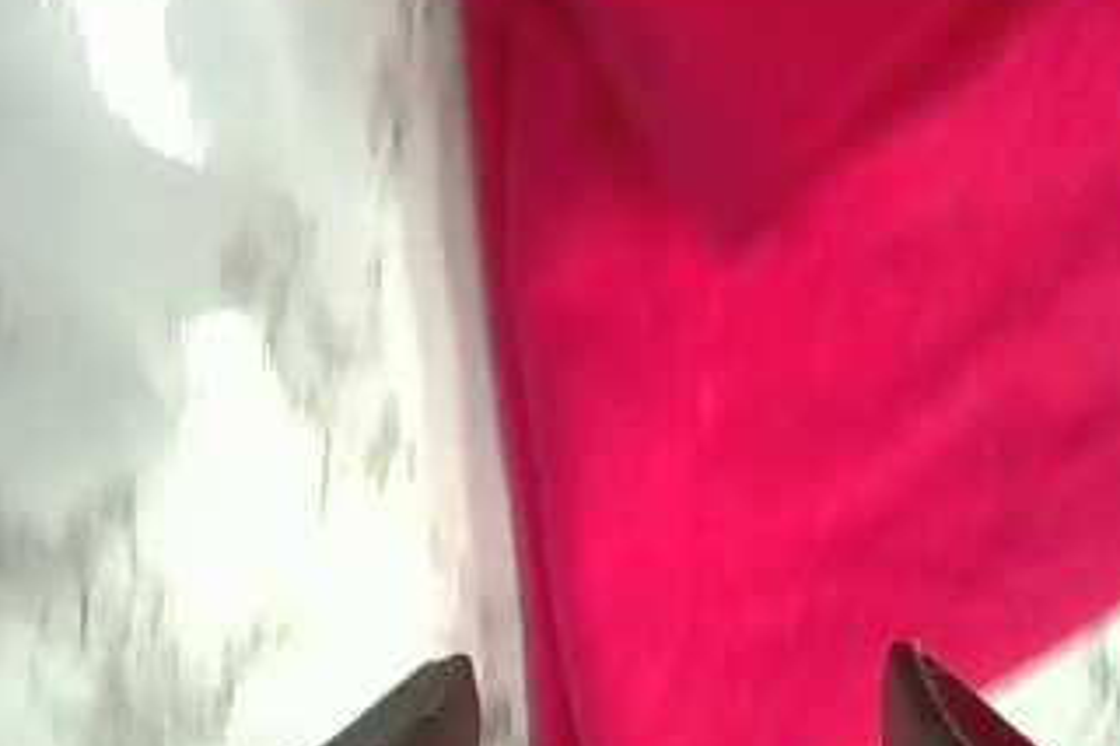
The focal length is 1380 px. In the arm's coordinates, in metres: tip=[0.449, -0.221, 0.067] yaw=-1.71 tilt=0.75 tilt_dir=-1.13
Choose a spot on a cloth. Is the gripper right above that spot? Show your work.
Cloth: pixel (953, 36)
Going straight down, the gripper lands at: (419, 495)
Offset right in the picture ≈ 0.057 m
Offset up in the picture ≈ 0.059 m
Picture right, in the arm's axes = (cos(yaw), sin(yaw)) = (cos(-1.71), sin(-1.71)) = (-0.139, -0.990)
Picture up, in the arm's axes = (-sin(yaw), cos(yaw)) = (0.990, -0.139)
Move = offset right × picture right + offset up × picture up = 0.057 × (-0.139, -0.990) + 0.059 × (0.990, -0.139) = (0.050, -0.065) m
Target = tip + move = (0.449, -0.221) + (0.050, -0.065) = (0.499, -0.286) m
Distance to move = √(0.050² + (-0.065)²) = 0.082 m
Lined up (within 0.02 m)? 0.082 ≥ 0.02, so no
